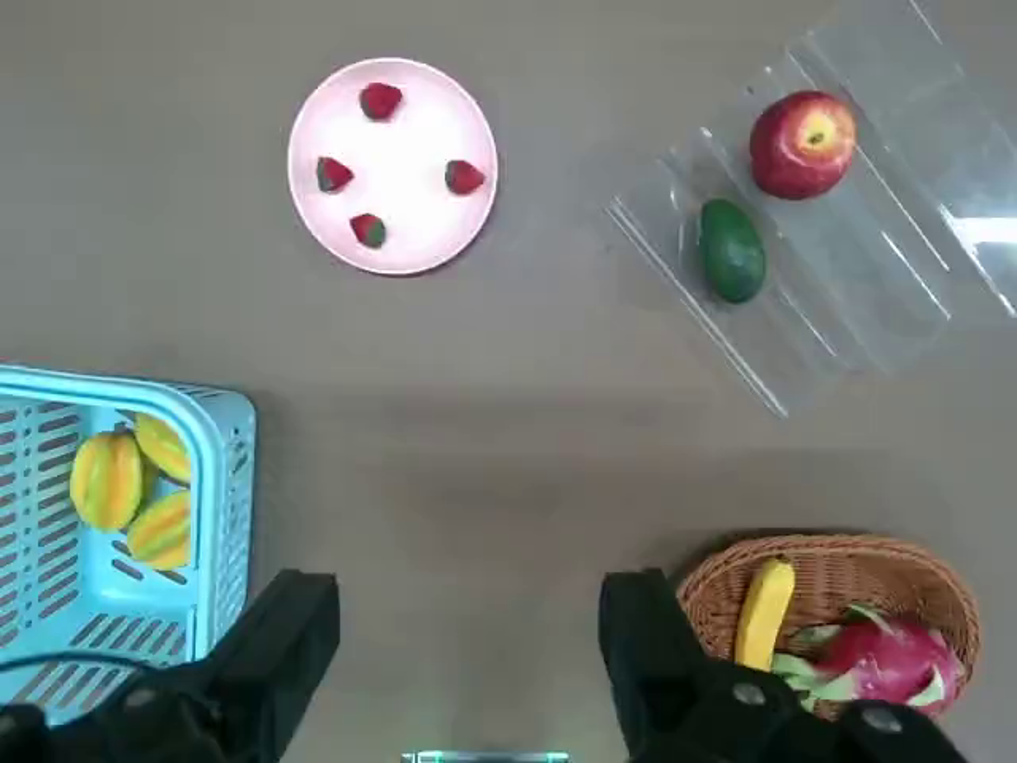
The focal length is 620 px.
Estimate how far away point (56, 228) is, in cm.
60.5
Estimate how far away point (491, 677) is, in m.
0.707
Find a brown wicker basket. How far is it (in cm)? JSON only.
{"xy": [884, 573], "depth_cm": 67.3}
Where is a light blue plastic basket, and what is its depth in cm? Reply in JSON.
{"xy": [75, 592], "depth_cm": 63.9}
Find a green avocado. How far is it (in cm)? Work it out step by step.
Position in the image: (733, 250)
Opposite edges: (732, 202), (732, 302)
Apparent size = 302 - 202 = 100 px
Physical size ≈ 9.1 cm
Depth = focal length · physical size / apparent size = 620 · 9.1 / 100 = 56.4 cm
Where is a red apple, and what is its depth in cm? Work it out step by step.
Position in the image: (803, 135)
Opposite edges: (803, 91), (803, 197)
Apparent size = 197 - 91 = 106 px
Physical size ≈ 7.8 cm
Depth = focal length · physical size / apparent size = 620 · 7.8 / 106 = 45.6 cm
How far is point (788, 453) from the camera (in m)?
0.670
